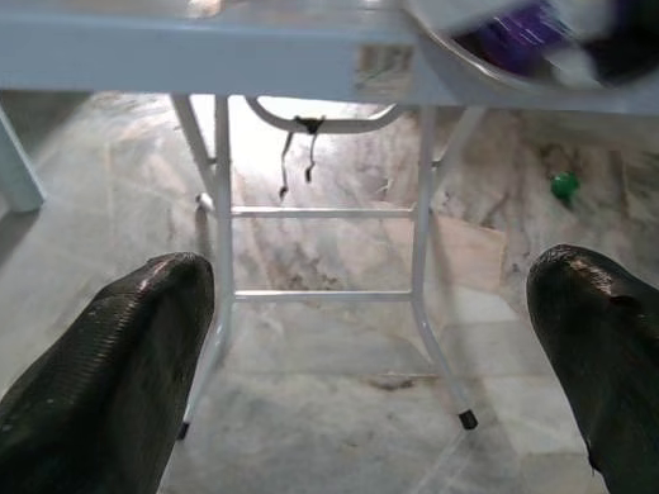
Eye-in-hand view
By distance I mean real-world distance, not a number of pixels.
The distance from the spot at pixel (501, 489) to the spot at pixel (211, 252) is 73 centimetres.
Checking the spot at pixel (211, 252) against the spot at pixel (393, 443), the one with less depth is the spot at pixel (393, 443).
Judging by eye, the spot at pixel (581, 233) is 126 centimetres from the camera.
Of the spot at pixel (501, 489) and the spot at pixel (307, 286), the one sitting further away is the spot at pixel (307, 286).
Along the camera's viewing axis, the spot at pixel (4, 302) is 103 centimetres out.
